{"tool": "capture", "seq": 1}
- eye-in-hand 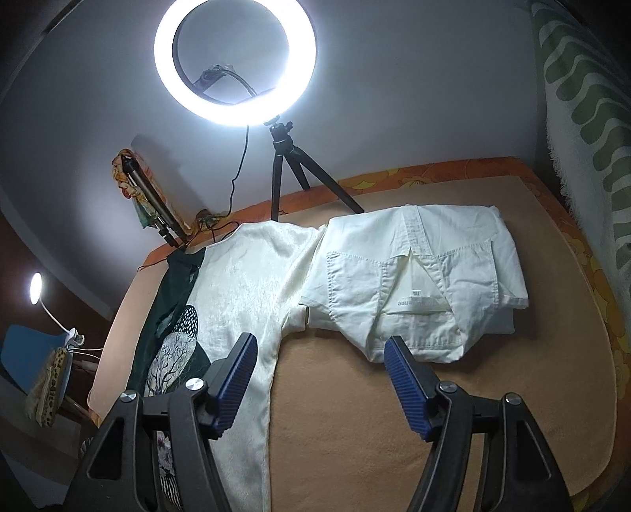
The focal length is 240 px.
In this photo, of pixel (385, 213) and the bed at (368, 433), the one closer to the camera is the bed at (368, 433).
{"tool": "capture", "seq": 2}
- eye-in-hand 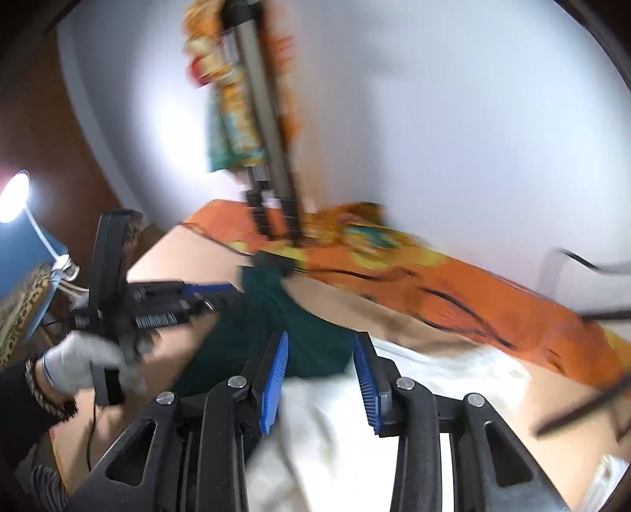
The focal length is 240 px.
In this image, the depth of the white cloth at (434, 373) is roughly 5.8 inches.
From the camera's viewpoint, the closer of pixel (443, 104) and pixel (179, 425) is pixel (179, 425).
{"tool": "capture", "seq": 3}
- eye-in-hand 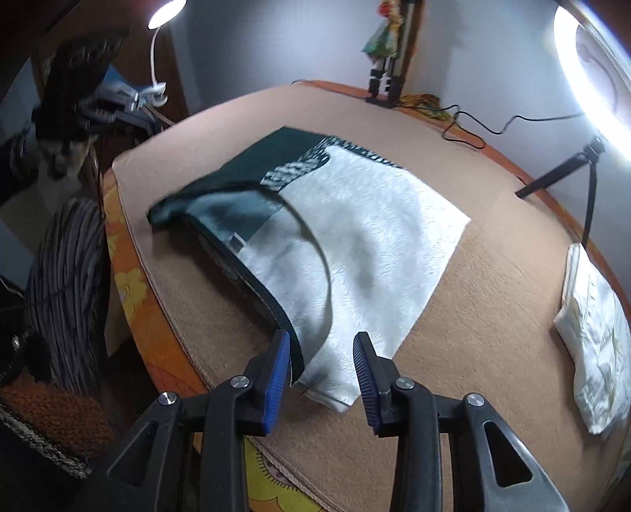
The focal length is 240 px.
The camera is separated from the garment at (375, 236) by 7.4 inches.
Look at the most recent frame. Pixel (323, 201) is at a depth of 8.0 inches.
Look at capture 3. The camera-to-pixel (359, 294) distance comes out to 6.4 inches.
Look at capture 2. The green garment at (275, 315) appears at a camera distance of 8.6 inches.
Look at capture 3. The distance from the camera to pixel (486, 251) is 7.6 inches.
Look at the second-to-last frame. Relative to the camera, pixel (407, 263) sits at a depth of 9.1 inches.
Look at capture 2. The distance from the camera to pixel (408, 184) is 9.0 inches.
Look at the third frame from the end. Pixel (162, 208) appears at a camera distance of 20.2 inches.
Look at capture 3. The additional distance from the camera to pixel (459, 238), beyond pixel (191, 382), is 2.3 inches.
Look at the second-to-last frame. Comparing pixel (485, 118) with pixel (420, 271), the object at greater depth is pixel (420, 271).
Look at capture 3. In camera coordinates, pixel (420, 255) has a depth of 7.1 inches.
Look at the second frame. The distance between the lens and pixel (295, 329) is 8.0 inches.
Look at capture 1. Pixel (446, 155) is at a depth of 16.5 inches.
